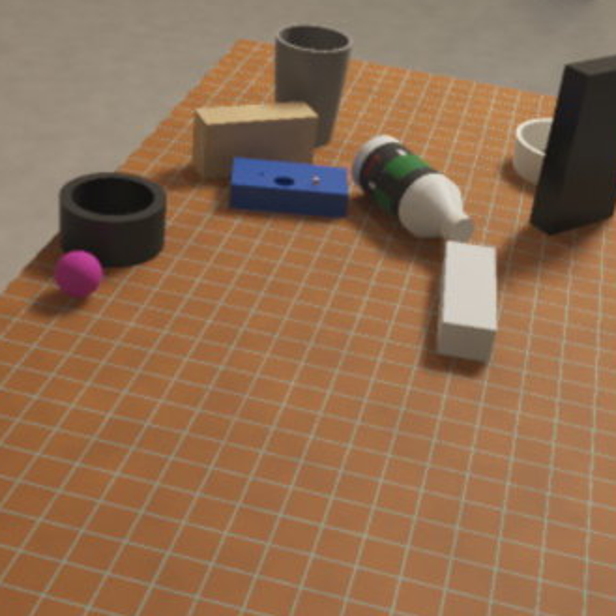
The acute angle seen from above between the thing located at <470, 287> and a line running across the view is 82 degrees.
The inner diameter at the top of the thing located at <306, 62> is 8 cm.
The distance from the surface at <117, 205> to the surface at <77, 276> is 15 cm.
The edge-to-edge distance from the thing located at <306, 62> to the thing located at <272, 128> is 1 cm.
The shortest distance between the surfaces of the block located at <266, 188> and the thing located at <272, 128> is 1 cm.
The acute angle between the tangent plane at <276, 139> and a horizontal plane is 90 degrees.
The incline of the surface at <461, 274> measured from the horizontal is 0 degrees.
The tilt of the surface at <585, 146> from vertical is 0 degrees.
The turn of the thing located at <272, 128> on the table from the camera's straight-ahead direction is 64 degrees.
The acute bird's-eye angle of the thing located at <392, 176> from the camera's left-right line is 61 degrees.
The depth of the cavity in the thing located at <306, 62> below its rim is 11 cm.
